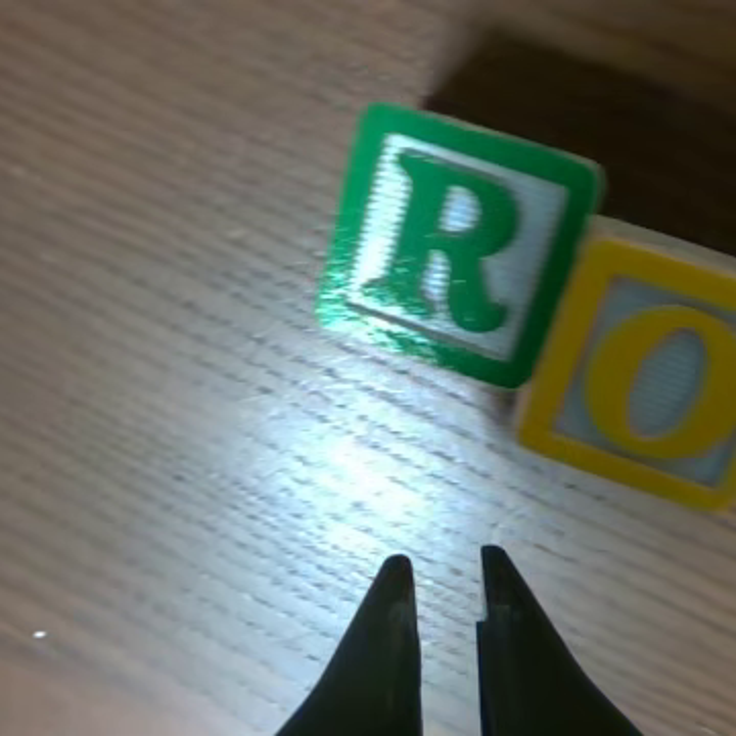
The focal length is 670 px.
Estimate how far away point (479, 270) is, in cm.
8.2
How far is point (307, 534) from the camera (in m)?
0.135
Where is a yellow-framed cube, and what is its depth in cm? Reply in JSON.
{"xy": [685, 334], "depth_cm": 7.9}
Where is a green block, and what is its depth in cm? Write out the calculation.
Location: (467, 201)
Endpoints: (414, 356), (489, 131)
Apparent size = √((489 − 414)² + (356 − 131)²) = 237 px
Actual size ≈ 2.9 cm
Distance = focal length × actual size ÷ apparent size = 670 × 2.9 ÷ 237 = 8.2 cm
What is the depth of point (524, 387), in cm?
8.6
